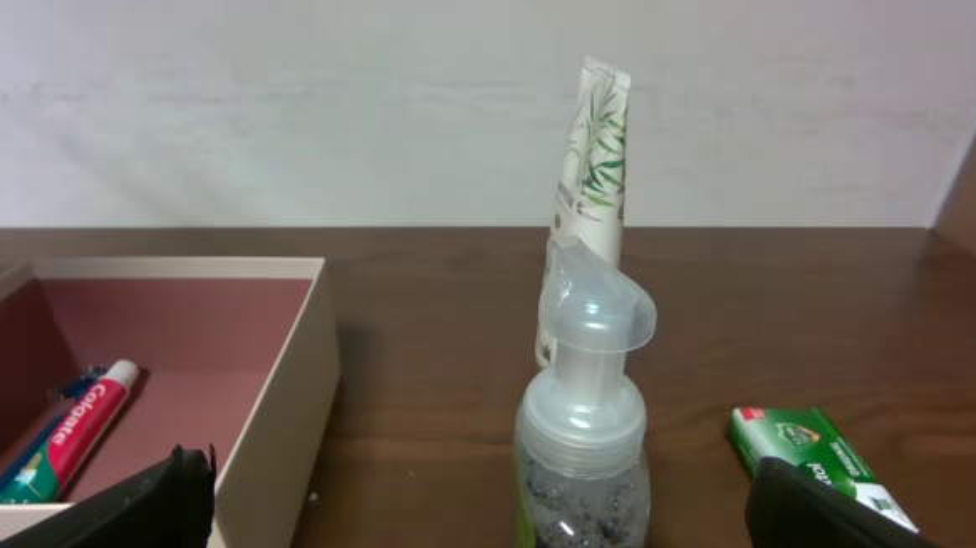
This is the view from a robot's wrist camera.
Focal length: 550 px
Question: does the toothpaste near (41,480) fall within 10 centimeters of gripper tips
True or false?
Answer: false

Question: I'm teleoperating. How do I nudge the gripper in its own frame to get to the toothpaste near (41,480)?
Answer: 23.1 centimeters left, 13.4 centimeters down, 14.5 centimeters forward

